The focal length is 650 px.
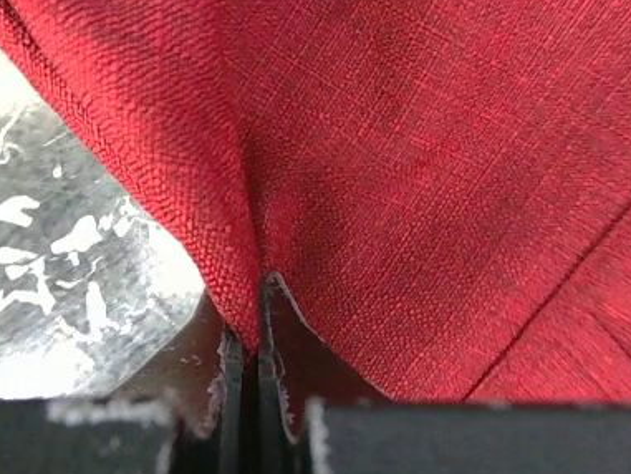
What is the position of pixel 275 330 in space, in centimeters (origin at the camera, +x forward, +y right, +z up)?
(10.5, -0.7, -1.5)

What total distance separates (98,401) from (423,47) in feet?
0.38

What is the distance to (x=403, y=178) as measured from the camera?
0.14 metres

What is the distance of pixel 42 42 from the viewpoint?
3.89 inches

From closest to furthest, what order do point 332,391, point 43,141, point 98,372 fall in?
1. point 332,391
2. point 43,141
3. point 98,372

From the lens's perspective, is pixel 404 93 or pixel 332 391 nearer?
pixel 332 391

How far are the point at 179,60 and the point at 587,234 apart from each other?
9.3cm

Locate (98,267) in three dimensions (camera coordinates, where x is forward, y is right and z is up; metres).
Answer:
(0.166, -0.057, -0.008)

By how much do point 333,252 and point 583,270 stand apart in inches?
2.11

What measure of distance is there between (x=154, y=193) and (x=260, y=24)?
48mm

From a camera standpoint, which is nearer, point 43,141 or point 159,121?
point 159,121

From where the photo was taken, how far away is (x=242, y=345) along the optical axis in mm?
98

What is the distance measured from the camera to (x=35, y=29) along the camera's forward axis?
9.8 centimetres

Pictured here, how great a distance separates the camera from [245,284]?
0.366 feet

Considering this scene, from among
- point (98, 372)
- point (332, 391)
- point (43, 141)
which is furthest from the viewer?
point (98, 372)

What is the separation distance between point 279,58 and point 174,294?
2.68 inches

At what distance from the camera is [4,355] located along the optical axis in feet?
0.58

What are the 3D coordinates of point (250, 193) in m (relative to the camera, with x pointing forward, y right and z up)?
(0.141, -0.014, 0.010)

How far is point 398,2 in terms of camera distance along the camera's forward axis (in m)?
0.13

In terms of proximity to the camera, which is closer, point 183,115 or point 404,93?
point 183,115

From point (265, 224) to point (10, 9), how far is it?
67mm

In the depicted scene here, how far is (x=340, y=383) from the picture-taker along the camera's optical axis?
0.08 m

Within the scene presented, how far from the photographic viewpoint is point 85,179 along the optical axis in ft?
0.52
